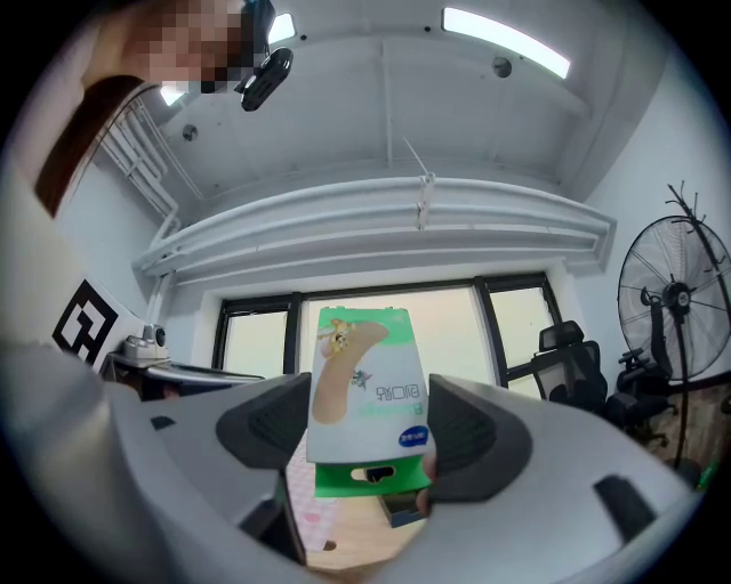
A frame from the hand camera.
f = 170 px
* **camera depth of the green-and-white cardboard package at (363, 392):** 8.8 cm.
* **more distant: the point at (348, 175) or the point at (386, 379):** The point at (348, 175).
* **far object the point at (393, 213) vs the point at (517, 342):** The point at (517, 342).
* **depth reading for the point at (251, 305):** 153.9 cm.
